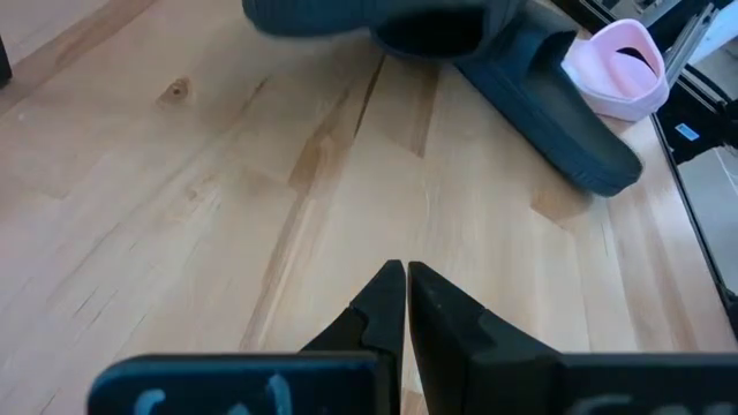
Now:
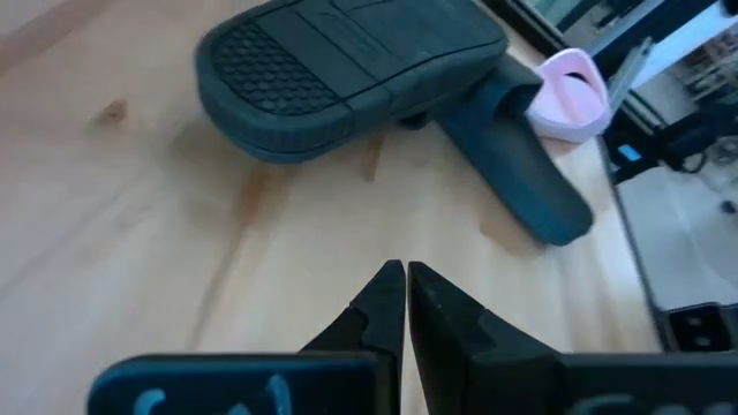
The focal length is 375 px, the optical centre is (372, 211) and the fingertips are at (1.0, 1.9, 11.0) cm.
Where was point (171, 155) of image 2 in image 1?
[234, 128]
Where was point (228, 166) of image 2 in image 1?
[286, 138]
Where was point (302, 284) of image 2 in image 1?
[360, 255]
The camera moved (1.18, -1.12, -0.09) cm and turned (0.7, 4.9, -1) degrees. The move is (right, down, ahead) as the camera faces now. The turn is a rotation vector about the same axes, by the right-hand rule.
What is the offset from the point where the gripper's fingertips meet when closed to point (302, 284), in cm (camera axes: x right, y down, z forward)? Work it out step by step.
Same point in image 1: (360, 255)
Lens distortion: small
Corrected for the turn = (360, 255) rotated by (-0.7, -4.9, 1) degrees = (327, 259)
Parallax in x = 327 - 302 = 25 px
Pixels from centre = 327 - 372 = -45 px
Depth = (focal length * move right - pixels from centre * move ahead) / parallax = (375 * 1.18 - (-45) * (-0.09)) / 25 = (442.5 - 4.05) / 25 = 438.45 / 25 = 17.5 cm
Right of the camera = (x - centre x) * depth / focal length = (302 - 372) * 17.5 / 375 = -3.3 cm
Down from the camera = (y - centre y) * depth / focal length = (284 - 211) * 17.5 / 375 = 3.4 cm
Offset = (right, down, depth) - fingertips = (-3.3, 3.4, 17.5) - (1.0, 1.9, 11.0) = (-4.3, 1.5, 6.5) cm
Would closing now pinch that exact spot? no
